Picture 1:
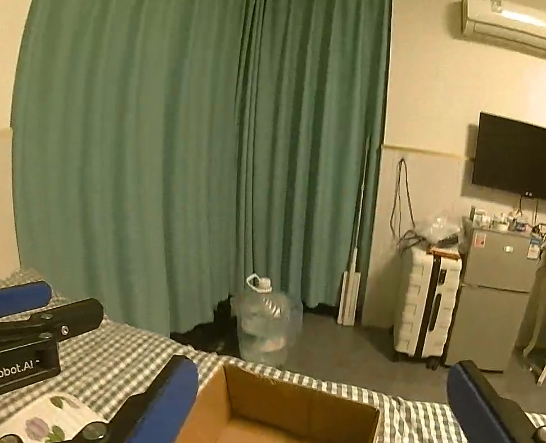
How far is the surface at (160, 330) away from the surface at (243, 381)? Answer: Roughly 135 cm
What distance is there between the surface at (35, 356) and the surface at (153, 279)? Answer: Roughly 154 cm
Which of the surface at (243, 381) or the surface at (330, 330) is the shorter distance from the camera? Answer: The surface at (243, 381)
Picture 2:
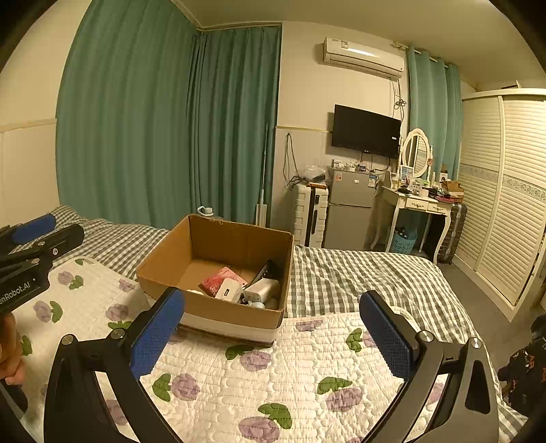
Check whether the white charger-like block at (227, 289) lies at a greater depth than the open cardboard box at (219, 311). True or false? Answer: True
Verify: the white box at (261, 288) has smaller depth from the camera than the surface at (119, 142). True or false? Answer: True
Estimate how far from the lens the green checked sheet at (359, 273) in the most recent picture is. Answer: Roughly 46 cm
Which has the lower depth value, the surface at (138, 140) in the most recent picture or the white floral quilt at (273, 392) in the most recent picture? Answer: The white floral quilt at (273, 392) in the most recent picture
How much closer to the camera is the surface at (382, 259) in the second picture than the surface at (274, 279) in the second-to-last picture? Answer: 187 cm
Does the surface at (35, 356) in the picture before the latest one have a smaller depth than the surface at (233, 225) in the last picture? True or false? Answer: True
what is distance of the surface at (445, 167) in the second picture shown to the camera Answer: Roughly 174 cm
